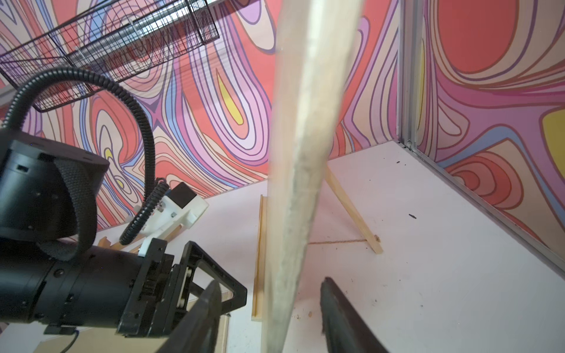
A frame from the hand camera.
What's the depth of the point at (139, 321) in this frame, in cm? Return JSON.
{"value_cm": 14.6}

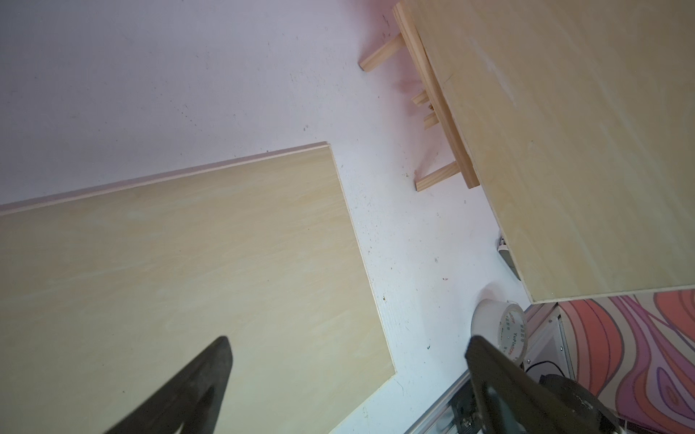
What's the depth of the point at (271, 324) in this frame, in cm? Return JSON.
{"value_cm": 25.5}

